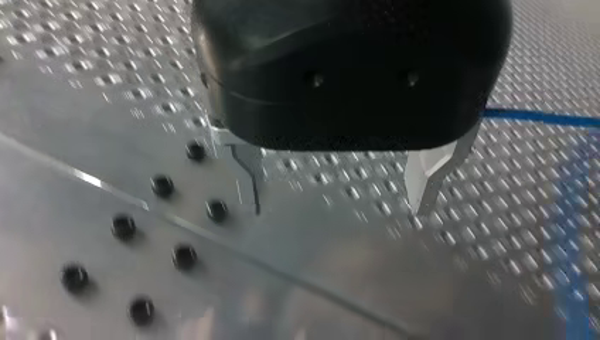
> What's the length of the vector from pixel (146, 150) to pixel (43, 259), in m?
0.075 meters
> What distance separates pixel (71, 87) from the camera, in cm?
24.3 centimeters
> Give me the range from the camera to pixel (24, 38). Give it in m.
0.259 meters
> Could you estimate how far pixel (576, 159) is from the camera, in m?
0.341 meters
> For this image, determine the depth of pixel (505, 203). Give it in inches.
11.0 inches
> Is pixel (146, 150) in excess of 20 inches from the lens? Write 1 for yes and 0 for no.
0
